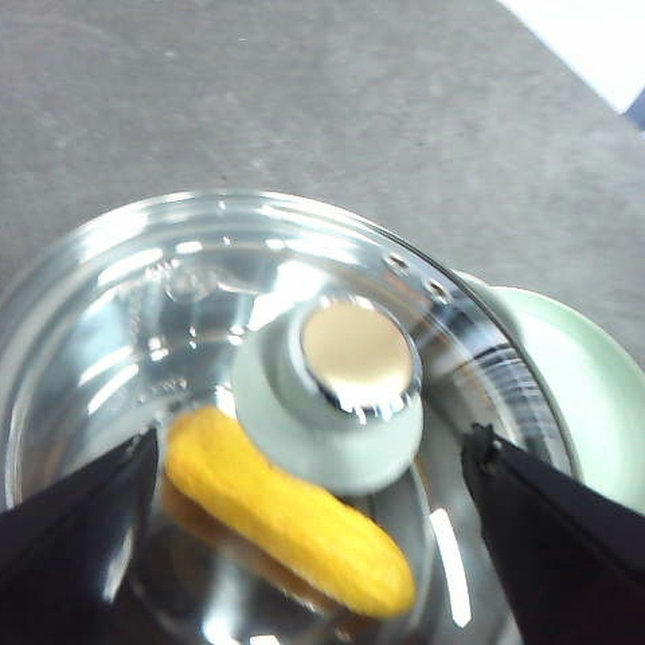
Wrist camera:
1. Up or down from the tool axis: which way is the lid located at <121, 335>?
down
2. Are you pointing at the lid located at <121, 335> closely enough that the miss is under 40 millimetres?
no
